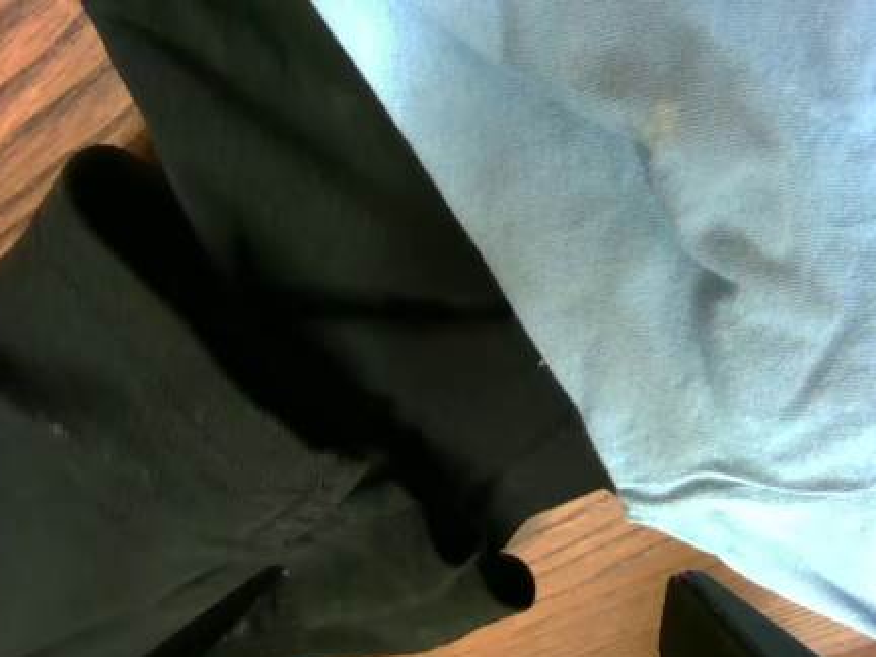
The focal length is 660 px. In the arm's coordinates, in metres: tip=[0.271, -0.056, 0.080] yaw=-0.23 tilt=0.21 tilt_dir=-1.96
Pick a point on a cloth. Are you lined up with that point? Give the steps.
Cloth: at (674, 149)
Spot straight below the gripper: (493, 320)
Gap right in the image ≈ 0.033 m
Gap up in the image ≈ 0.045 m
Image right, in the arm's axes = (cos(yaw), sin(yaw)) = (cos(-0.23), sin(-0.23)) = (0.974, -0.228)
Image up, in the arm's axes = (-sin(yaw), cos(yaw)) = (0.228, 0.974)
Move = gap right × image right + gap up × image up = 0.033 × (0.974, -0.228) + 0.045 × (0.228, 0.974) = (0.042, 0.036) m
Goal = tip + move = (0.271, -0.056) + (0.042, 0.036) = (0.313, -0.020) m
Length of the move = √(0.042² + 0.036²) = 0.055 m
Lined up (within 0.02 m)? 0.055 ≥ 0.02, so no
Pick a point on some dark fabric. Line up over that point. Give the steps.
Dark fabric: at (232, 392)
Spot straight below the gripper: (493, 320)
Gap right in the image ≈ -0.051 m
Gap up in the image ≈ 0.002 m
Image right, in the arm's axes = (cos(yaw), sin(yaw)) = (cos(-0.23), sin(-0.23)) = (0.974, -0.228)
Image up, in the arm's axes = (-sin(yaw), cos(yaw)) = (0.228, 0.974)
Move = gap right × image right + gap up × image up = -0.051 × (0.974, -0.228) + 0.002 × (0.228, 0.974) = (-0.049, 0.014) m
Goal = tip + move = (0.271, -0.056) + (-0.049, 0.014) = (0.222, -0.042) m
Length of the move = √((-0.049)² + 0.014²) = 0.051 m
Lined up before moving (within 0.02 m)? 0.051 ≥ 0.02, so no
